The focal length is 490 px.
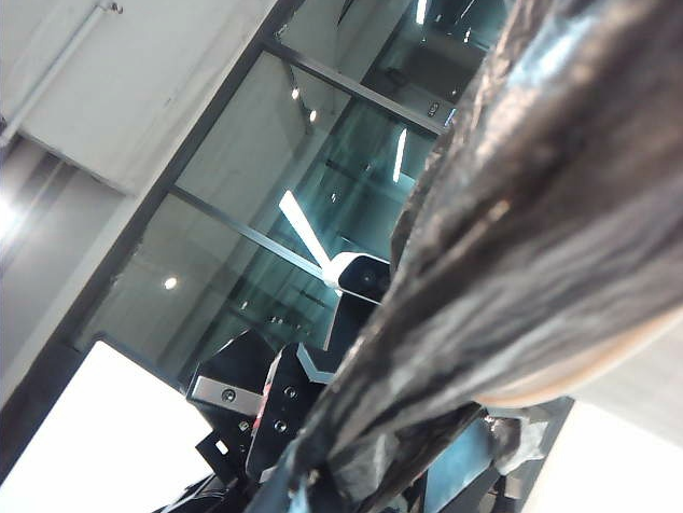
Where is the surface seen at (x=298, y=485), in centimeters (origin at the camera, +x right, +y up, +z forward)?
(-0.7, -3.7, 8.0)

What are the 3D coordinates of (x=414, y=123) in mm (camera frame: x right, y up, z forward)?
(455, 833, 3058)

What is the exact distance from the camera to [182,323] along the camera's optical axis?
11.275ft

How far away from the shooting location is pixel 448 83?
343.1 cm

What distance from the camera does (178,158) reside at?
9.533ft

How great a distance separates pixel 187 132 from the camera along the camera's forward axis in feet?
9.40

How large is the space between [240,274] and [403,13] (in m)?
2.22

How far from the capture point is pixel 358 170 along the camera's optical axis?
11.424 feet

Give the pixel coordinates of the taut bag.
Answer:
(514, 235)

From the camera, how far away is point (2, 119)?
201.5 cm

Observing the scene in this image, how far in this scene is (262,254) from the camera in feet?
11.33

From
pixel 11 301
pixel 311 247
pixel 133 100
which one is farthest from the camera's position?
pixel 311 247

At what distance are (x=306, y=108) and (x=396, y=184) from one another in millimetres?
888

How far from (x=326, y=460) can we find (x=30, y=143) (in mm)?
3266

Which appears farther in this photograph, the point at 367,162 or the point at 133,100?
the point at 367,162

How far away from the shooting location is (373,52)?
3.55 meters

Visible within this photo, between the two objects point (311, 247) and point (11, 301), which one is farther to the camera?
point (311, 247)

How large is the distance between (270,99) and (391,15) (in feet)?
3.71
